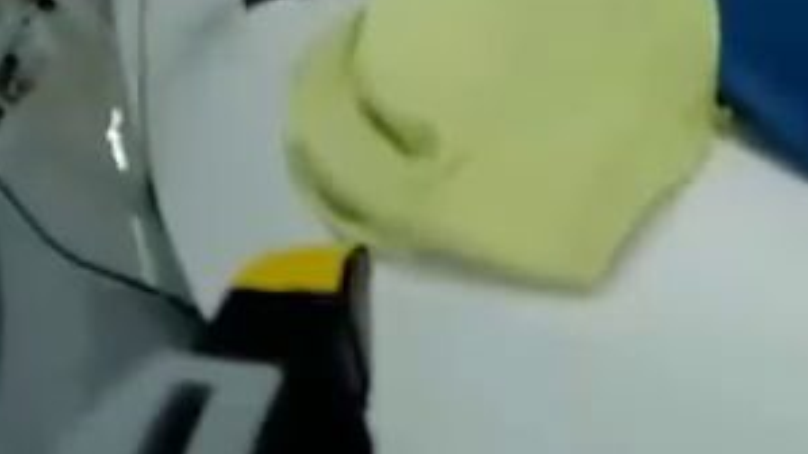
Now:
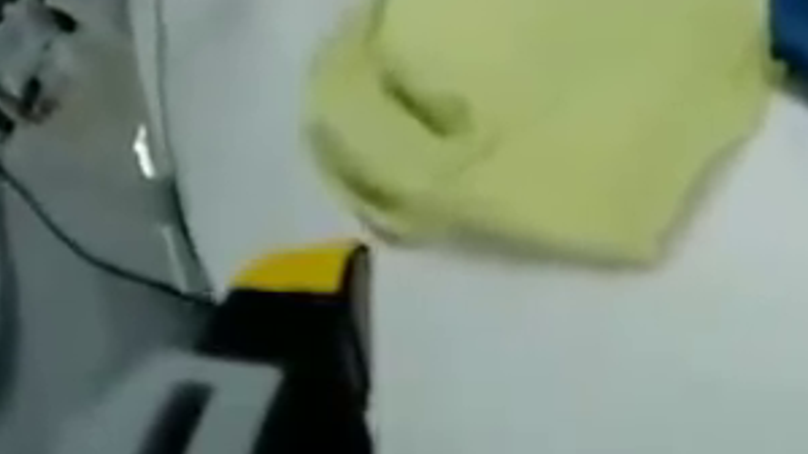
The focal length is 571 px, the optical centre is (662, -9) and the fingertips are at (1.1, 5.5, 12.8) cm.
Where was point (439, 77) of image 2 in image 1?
[409, 100]
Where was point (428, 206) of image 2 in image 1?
[395, 224]
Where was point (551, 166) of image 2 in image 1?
[509, 195]
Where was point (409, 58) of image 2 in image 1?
[382, 79]
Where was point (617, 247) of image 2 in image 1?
[566, 273]
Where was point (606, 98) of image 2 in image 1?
[563, 132]
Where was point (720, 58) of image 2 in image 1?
[672, 99]
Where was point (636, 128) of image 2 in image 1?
[589, 163]
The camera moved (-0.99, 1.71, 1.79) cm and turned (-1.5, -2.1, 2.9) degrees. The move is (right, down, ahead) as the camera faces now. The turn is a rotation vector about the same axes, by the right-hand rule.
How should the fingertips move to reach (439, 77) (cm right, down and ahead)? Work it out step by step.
Match in image 1: (409, 100)
Lens distortion: too large to triangulate
Depth by eye ≈ 30.2 cm
Right of the camera ≈ -12.6 cm
Down from the camera ≈ 4.8 cm
From the fingertips = (right, down, depth) - fingertips = (-12.6, 4.8, 30.2) - (1.1, 5.5, 12.8) = (-13.7, -0.7, 17.4) cm
Between the fingers? no
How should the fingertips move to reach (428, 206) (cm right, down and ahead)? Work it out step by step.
Match in image 1: (395, 224)
Lens distortion: too large to triangulate
Depth by eye ≈ 25.1 cm
Right of the camera ≈ -11.6 cm
Down from the camera ≈ 10.6 cm
From the fingertips = (right, down, depth) - fingertips = (-11.6, 10.6, 25.1) - (1.1, 5.5, 12.8) = (-12.7, 5.1, 12.3) cm
Between the fingers? no
